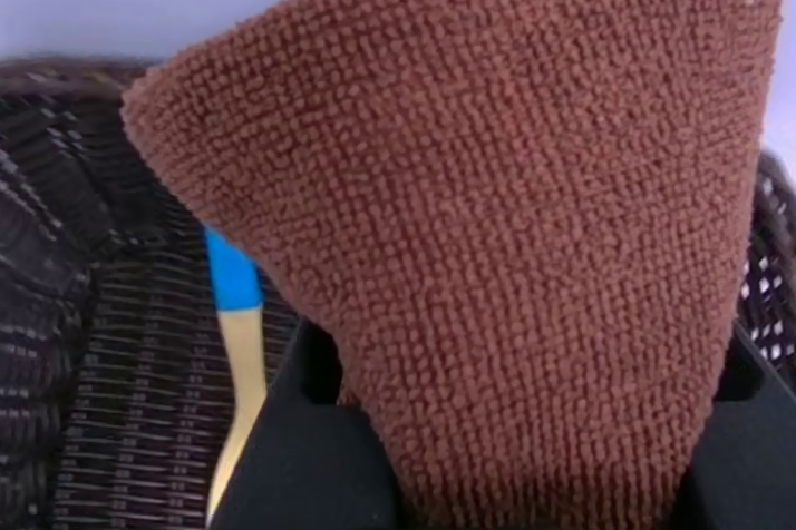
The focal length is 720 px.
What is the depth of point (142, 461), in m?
0.279
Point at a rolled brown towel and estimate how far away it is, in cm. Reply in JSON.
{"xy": [505, 193], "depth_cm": 6.7}
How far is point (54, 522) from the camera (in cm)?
26.6
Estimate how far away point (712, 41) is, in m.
0.070
